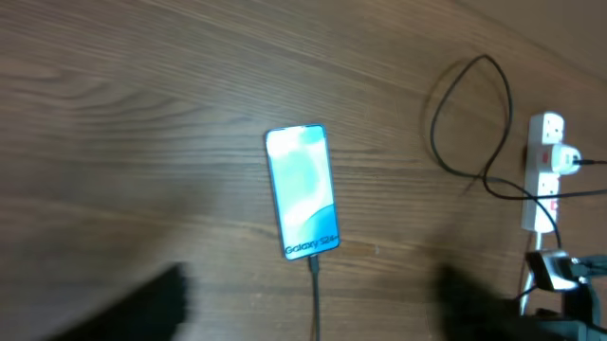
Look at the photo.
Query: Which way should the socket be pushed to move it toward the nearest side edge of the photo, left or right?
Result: right
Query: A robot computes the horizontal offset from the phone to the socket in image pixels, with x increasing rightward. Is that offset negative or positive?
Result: positive
